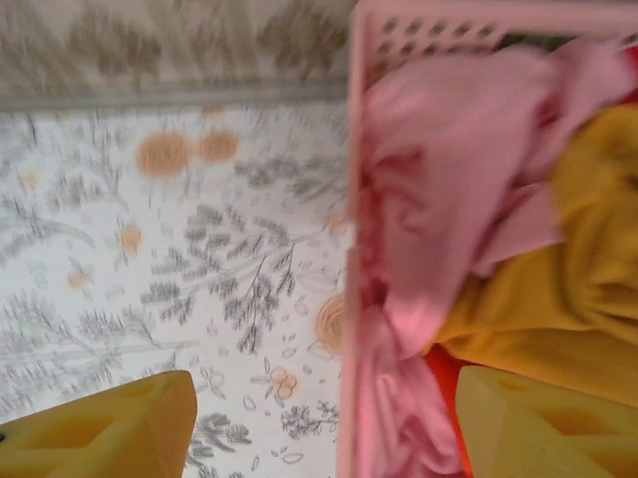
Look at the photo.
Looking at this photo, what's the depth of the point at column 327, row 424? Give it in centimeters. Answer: 22.4cm.
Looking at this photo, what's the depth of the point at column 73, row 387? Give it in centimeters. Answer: 23.0cm.
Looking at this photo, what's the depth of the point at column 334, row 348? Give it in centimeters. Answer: 23.8cm.
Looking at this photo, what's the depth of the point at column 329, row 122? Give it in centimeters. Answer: 29.5cm.
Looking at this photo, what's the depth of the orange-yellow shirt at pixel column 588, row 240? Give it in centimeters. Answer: 14.1cm.
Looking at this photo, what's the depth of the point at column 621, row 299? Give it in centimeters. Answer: 13.5cm.
